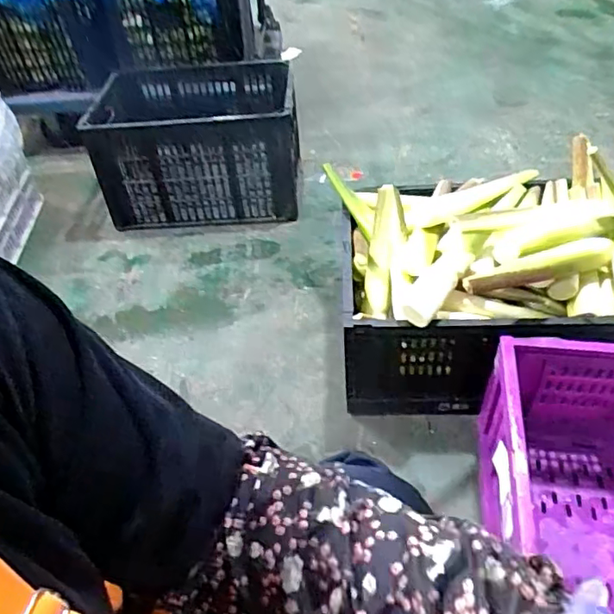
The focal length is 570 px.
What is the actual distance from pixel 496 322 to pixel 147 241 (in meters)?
0.955

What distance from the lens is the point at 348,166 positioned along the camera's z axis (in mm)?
1705

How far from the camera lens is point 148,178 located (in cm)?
143.0

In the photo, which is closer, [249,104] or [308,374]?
[308,374]

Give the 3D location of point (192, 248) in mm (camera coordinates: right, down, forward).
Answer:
(-287, -146, 1424)

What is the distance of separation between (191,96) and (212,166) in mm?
371

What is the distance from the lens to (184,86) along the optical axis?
1.661 metres

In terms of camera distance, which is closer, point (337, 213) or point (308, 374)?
point (308, 374)

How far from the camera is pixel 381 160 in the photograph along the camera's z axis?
1.663 metres

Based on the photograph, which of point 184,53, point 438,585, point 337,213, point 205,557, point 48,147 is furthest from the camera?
point 48,147

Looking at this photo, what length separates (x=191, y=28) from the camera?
1616 mm

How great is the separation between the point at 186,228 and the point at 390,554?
4.276ft

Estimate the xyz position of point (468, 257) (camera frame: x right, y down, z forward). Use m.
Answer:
(0.253, -0.078, 0.886)

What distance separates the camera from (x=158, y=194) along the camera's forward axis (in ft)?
4.787

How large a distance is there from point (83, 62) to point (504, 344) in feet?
5.001

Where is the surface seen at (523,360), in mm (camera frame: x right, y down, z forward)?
(306, 75, 800)

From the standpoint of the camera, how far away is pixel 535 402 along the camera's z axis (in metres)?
0.852

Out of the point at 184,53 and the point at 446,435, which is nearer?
the point at 446,435

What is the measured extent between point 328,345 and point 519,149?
3.249ft

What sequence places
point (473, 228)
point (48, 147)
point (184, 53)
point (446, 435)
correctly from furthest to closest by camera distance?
point (48, 147)
point (184, 53)
point (446, 435)
point (473, 228)

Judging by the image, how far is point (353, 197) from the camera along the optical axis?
1041 millimetres

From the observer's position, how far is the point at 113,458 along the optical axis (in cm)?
28.0

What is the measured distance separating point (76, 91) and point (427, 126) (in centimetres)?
108.9
